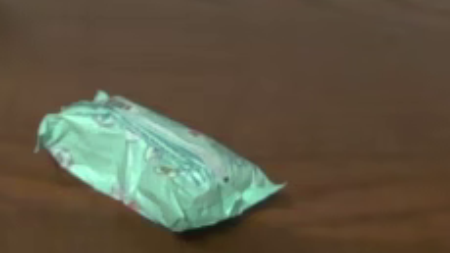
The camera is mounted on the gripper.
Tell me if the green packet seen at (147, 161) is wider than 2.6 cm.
Yes.

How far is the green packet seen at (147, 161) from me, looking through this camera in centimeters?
30.7

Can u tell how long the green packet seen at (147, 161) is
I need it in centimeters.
10.8

